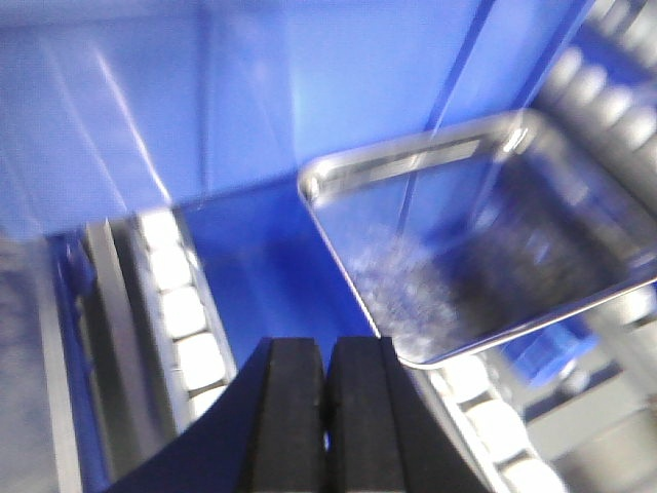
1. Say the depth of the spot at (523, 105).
It's about 18.7 inches away.
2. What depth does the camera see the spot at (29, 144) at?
11.3 inches.
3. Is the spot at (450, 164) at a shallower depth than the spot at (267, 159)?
No
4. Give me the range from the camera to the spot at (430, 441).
The spot at (430, 441) sits about 3.2 inches away.
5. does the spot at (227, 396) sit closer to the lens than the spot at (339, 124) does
Yes
